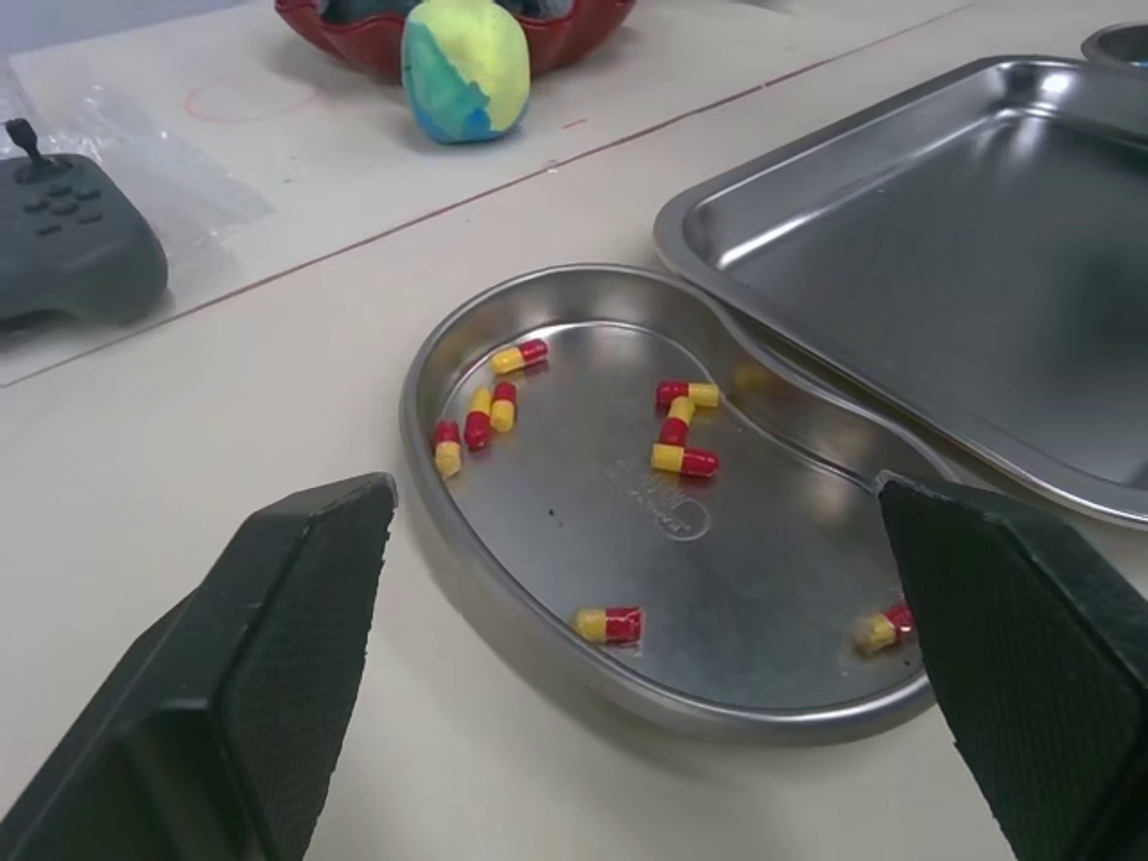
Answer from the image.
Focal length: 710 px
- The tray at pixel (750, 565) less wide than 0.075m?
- No.
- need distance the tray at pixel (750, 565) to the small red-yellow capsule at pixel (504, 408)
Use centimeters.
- 9.0cm.
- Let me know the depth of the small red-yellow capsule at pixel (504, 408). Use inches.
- 8.9in.
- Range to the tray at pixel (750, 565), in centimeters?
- 18.7cm.
